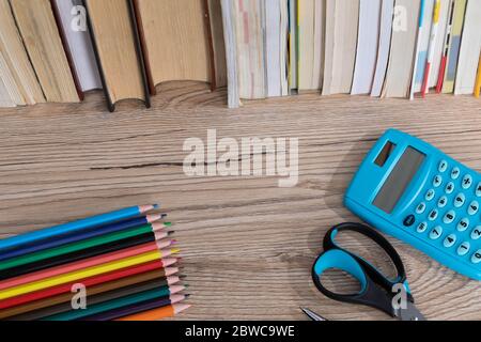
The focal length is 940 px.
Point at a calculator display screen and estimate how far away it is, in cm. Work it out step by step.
Pixel: (399, 180)
Endpoints: (381, 208), (418, 151)
Span in pixels = sqrt((418 - 381)^2 + (208 - 151)^2) = 68 px
Physical span: about 4.7 cm
Distance = focal length * physical span / span in pixels = 940 * 4.7 / 68 = 65.0 cm
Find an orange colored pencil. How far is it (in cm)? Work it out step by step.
Pixel: (157, 313)
Endpoints: (115, 320), (189, 307)
Span in pixels = sqrt((189 - 115)^2 + (320 - 307)^2) = 75 px
Physical span: about 4.8 cm
Distance = focal length * physical span / span in pixels = 940 * 4.8 / 75 = 60.2 cm
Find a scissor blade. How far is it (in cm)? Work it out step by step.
Pixel: (409, 313)
Endpoints: (397, 311), (424, 317)
Span in pixels = sqrt((424 - 397)^2 + (317 - 311)^2) = 28 px
Physical span: about 1.8 cm
Distance = focal length * physical span / span in pixels = 940 * 1.8 / 28 = 60.4 cm
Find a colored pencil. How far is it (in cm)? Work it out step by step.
Pixel: (98, 299)
Endpoints: (9, 319), (184, 286)
Span in pixels = sqrt((184 - 9)^2 + (319 - 286)^2) = 178 px
Physical span: about 11.5 cm
Distance = focal length * physical span / span in pixels = 940 * 11.5 / 178 = 60.7 cm
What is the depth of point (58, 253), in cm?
62.1
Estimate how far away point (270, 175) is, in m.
0.672
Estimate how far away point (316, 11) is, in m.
0.669
